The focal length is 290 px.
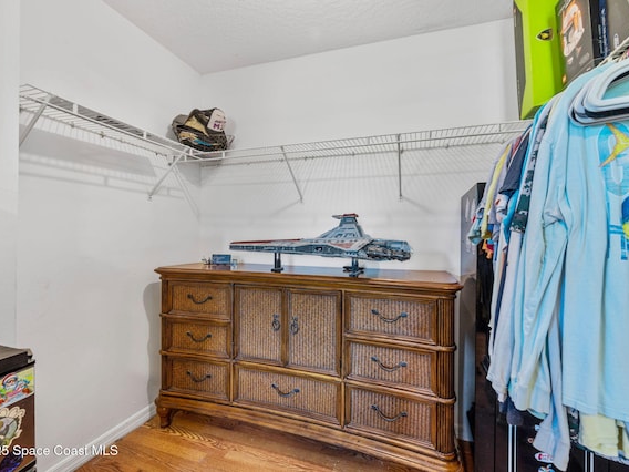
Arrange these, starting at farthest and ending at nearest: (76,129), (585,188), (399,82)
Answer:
(399,82) → (76,129) → (585,188)

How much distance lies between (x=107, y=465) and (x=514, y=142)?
2.15 metres

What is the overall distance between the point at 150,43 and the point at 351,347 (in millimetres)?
2083

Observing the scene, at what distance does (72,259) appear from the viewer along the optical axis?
139 centimetres

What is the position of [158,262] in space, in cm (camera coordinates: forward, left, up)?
(183, 97, -16)

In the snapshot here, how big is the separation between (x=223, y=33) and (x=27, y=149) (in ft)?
3.79

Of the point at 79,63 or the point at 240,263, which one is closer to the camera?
the point at 79,63

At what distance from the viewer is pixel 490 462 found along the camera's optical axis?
110cm

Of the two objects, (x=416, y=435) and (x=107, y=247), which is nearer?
(x=416, y=435)

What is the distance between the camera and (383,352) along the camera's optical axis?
1.27 metres

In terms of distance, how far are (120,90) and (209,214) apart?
2.88 feet

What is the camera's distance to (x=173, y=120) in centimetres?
189

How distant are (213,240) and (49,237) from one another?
3.02 ft

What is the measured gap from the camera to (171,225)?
6.29 ft

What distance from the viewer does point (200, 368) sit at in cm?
157

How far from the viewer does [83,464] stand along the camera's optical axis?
1399 millimetres

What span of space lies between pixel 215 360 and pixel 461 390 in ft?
4.34

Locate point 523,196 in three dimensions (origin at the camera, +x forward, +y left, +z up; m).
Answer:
(0.66, -0.49, 0.09)

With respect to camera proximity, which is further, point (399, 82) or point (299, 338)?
point (399, 82)

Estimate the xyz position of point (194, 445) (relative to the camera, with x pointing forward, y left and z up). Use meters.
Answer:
(1.50, 0.62, -1.08)

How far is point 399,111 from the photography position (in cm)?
169

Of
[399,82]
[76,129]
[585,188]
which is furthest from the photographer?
[399,82]

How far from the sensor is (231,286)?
1.51 meters
